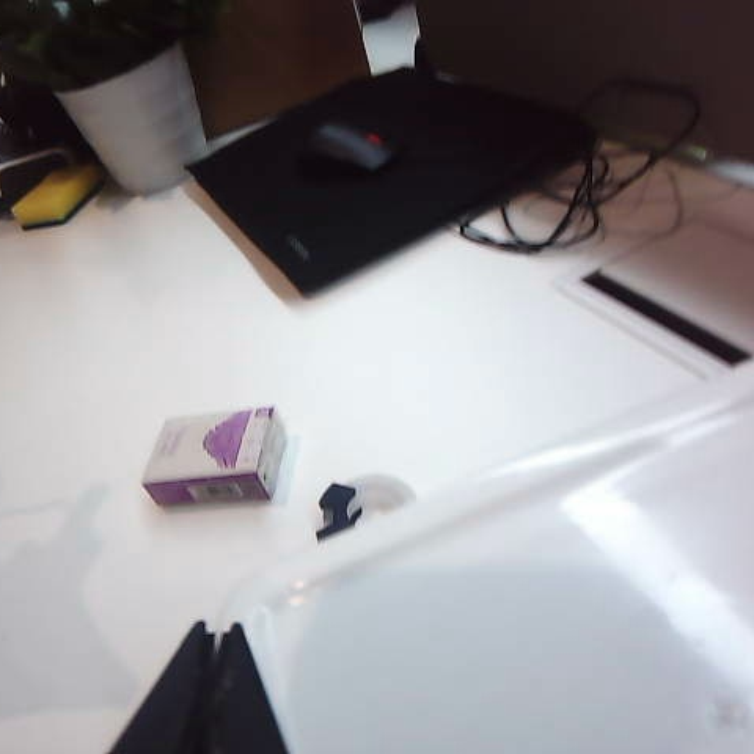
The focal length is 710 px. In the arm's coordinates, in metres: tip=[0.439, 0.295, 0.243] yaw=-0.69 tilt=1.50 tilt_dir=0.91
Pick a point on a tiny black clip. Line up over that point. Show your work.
Tiny black clip: pixel (336, 506)
Spot straight below the gripper: below the picture
Error right in the picture ≈ -0.020 m
Error up in the picture ≈ 0.204 m
Picture right, in the arm's axes = (cos(yaw), sin(yaw)) = (cos(-0.69), sin(-0.69)) = (0.771, -0.637)
Picture up, in the arm's axes = (-sin(yaw), cos(yaw)) = (0.637, 0.771)
Move = error right × picture right + error up × picture up = -0.020 × (0.771, -0.637) + 0.204 × (0.637, 0.771) = (0.115, 0.170) m
Goal = tip + move = (0.439, 0.295) + (0.115, 0.170) = (0.554, 0.465) m
Distance to move = √(0.115² + 0.170²) = 0.205 m
Already lined up (within 0.02 m)? 0.205 ≥ 0.02, so no
